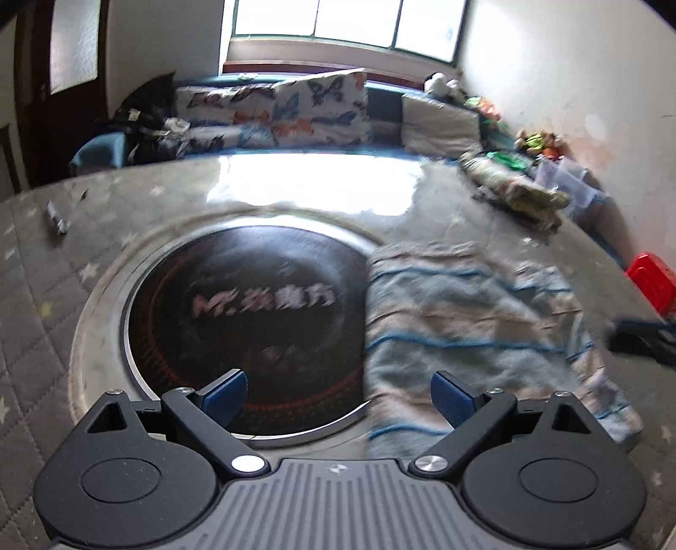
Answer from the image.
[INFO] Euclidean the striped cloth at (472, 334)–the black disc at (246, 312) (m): 0.169
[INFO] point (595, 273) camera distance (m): 0.370
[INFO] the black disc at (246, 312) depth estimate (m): 0.235
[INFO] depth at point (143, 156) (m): 1.117
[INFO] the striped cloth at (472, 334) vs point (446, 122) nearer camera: striped cloth at (472, 334)
